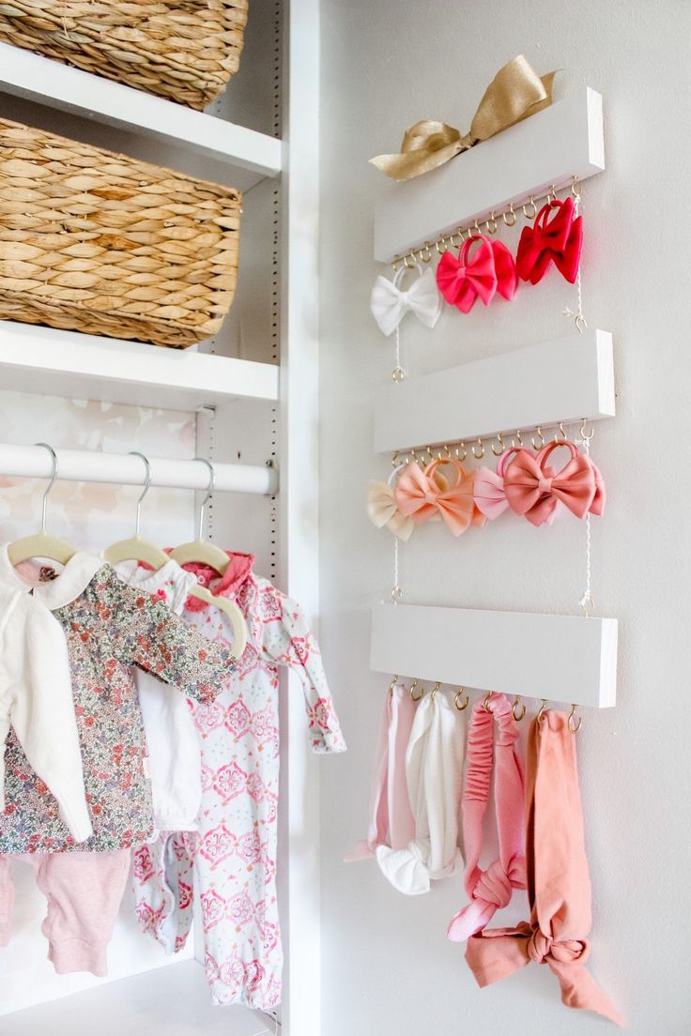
1. larger object among the peach fabric bow @ x=549, y=878 and the white fabric bow @ x=430, y=799?
The peach fabric bow
2. How far does the baby clothing on hanger @ x=238, y=795 extend at its longest?
445 millimeters
3. Find the distance between the gold satin bow @ x=486, y=122 and the camera.
1129 millimeters
4. what is distance between the baby clothing on hanger @ x=238, y=795 and the peach fabric bow @ x=549, y=878
366 millimeters
5. dist the white fabric bow @ x=430, y=799 to the gold satin bow @ x=486, y=122?
627 millimeters
